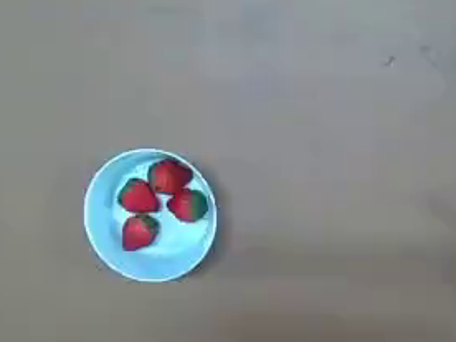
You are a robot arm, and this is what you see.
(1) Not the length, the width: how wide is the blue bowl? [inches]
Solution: 4.7 inches
